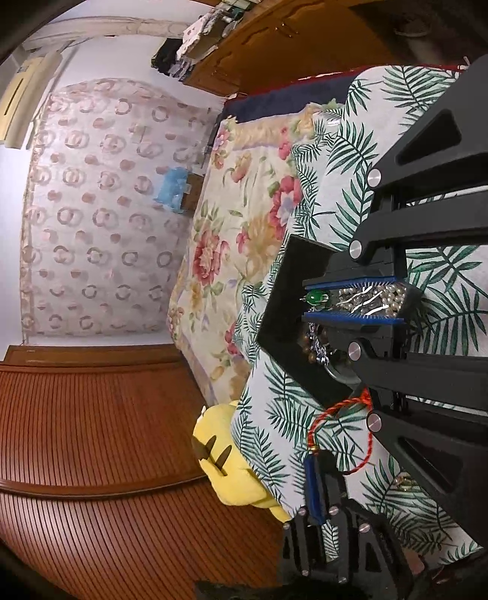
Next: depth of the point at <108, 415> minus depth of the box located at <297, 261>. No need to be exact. 574 mm
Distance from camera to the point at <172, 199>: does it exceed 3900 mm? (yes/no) no
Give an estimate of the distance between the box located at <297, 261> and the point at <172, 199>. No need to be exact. 1811 mm
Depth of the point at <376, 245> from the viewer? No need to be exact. 71 mm
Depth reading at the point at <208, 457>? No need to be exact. 592 mm
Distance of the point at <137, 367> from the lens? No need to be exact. 1175 mm
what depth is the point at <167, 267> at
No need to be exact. 2006 mm
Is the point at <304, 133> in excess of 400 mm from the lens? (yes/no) yes
